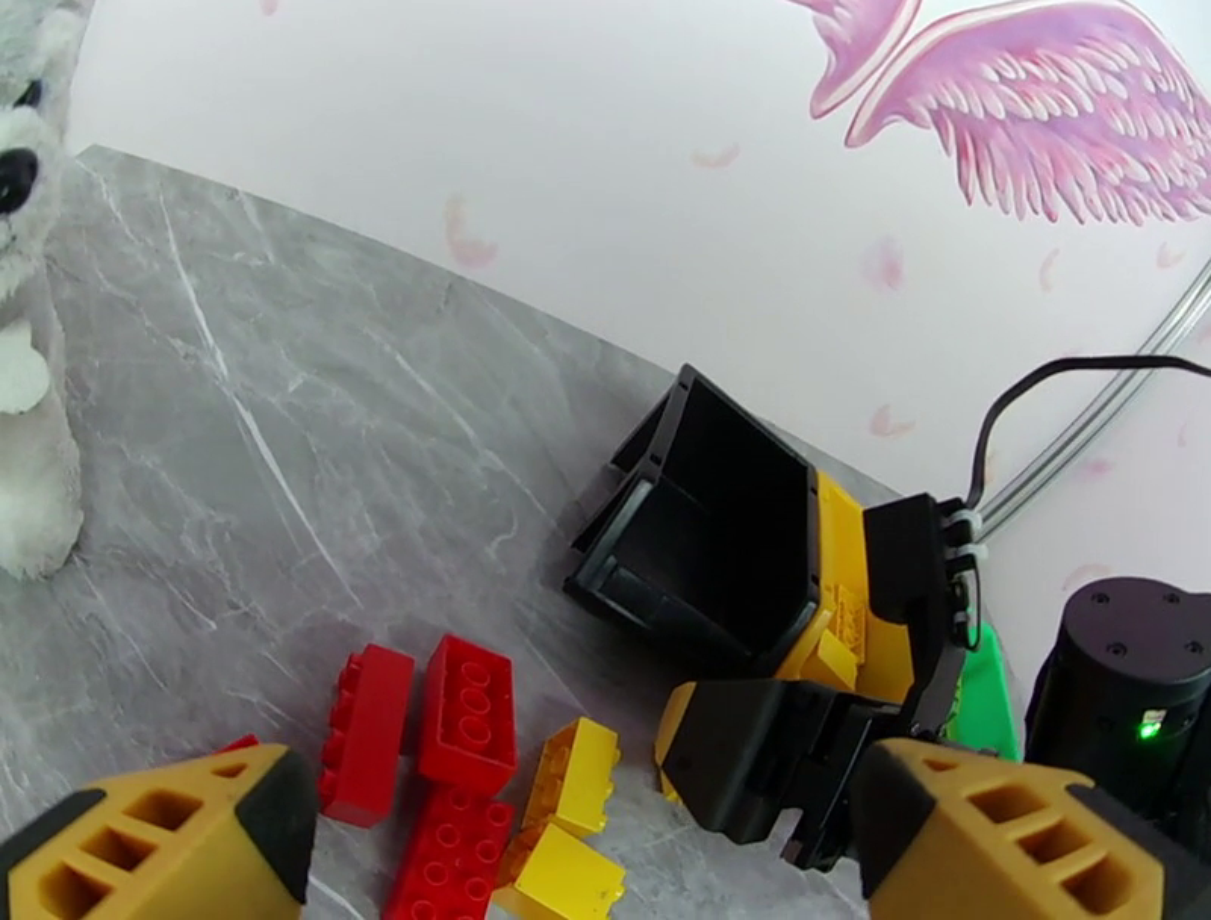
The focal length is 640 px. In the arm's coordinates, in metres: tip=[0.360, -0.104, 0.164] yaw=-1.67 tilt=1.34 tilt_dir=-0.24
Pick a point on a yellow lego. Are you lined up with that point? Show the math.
Yellow lego: pixel (569, 793)
Going straight down, the gripper lands at: (358, 883)
Error right in the picture ≈ 0.070 m
Error up in the picture ≈ 0.047 m
Picture right, in the arm's axes = (cos(yaw), sin(yaw)) = (cos(-1.67), sin(-1.67)) = (-0.099, -0.995)
Picture up, in the arm's axes = (-sin(yaw), cos(yaw)) = (0.995, -0.099)
Move = error right * picture right + error up * picture up = 0.070 * (-0.099, -0.995) + 0.047 * (0.995, -0.099) = (0.040, -0.074) m
Goal = tip + move = (0.360, -0.104) + (0.040, -0.074) = (0.400, -0.178) m
Length of the move = sqrt(0.040^2 + (-0.074)^2) = 0.084 m
Lined up (within 0.02 m)? 0.084 >= 0.02, so no
